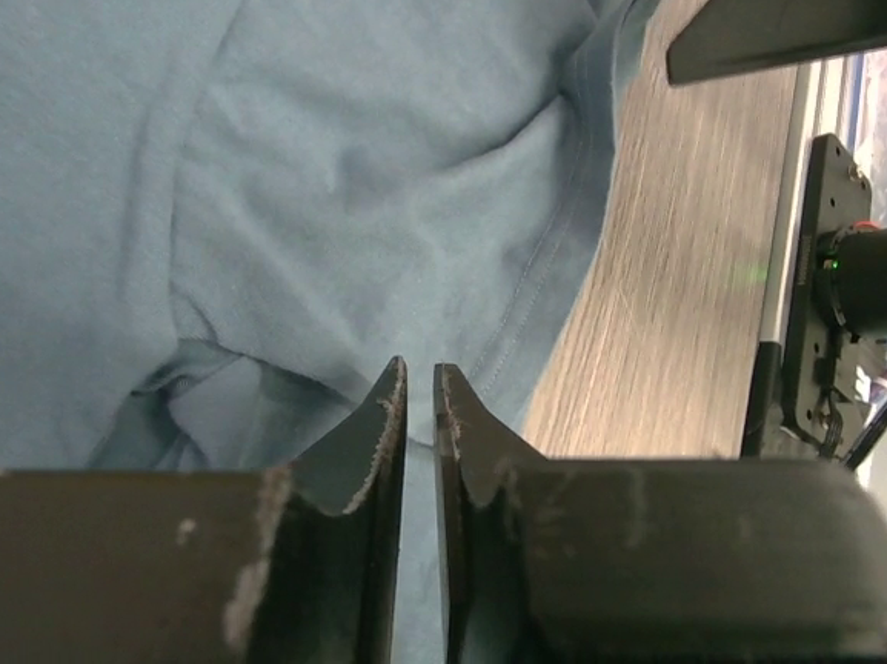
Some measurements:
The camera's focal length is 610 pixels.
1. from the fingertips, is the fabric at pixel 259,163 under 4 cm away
No.
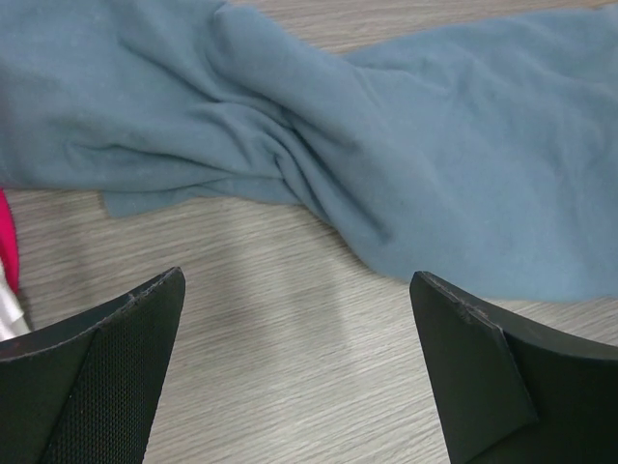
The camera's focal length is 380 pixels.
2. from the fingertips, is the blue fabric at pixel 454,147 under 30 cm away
Yes.
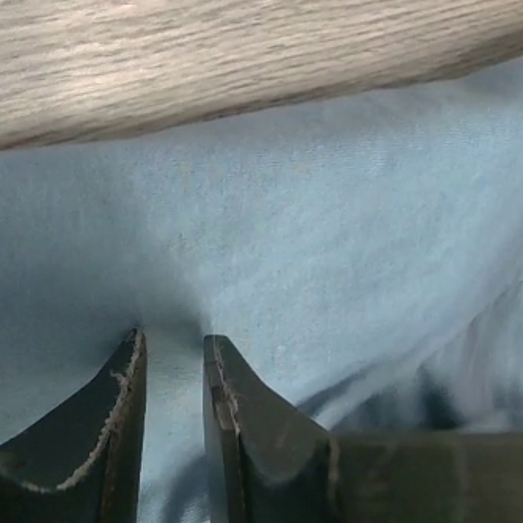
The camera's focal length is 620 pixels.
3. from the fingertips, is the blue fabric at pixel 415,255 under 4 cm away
No.
